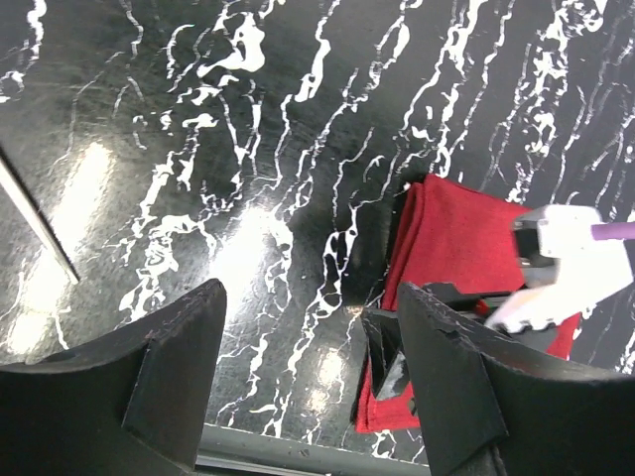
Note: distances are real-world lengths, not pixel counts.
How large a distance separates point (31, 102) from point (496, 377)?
0.301 m

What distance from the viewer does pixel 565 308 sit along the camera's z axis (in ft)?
0.694

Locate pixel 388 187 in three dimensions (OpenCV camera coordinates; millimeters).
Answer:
(61, -48, 343)

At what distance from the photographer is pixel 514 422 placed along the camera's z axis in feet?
0.205

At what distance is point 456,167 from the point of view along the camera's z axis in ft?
1.192

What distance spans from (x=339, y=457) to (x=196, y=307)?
335mm

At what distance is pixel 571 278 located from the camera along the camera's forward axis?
0.588 ft

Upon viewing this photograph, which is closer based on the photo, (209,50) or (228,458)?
(209,50)

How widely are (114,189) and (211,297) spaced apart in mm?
188

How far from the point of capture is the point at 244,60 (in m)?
0.283

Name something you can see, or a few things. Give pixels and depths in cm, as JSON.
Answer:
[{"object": "napkin", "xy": [461, 243], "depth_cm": 36.9}]

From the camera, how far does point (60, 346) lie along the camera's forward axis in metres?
0.276

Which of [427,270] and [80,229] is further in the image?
[427,270]

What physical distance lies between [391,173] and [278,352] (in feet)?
0.609

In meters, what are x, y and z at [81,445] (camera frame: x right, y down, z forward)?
(-0.039, 0.033, 0.062)

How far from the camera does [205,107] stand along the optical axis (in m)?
0.280

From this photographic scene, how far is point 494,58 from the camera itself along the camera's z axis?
35.6 cm

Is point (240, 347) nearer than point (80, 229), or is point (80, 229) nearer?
point (80, 229)
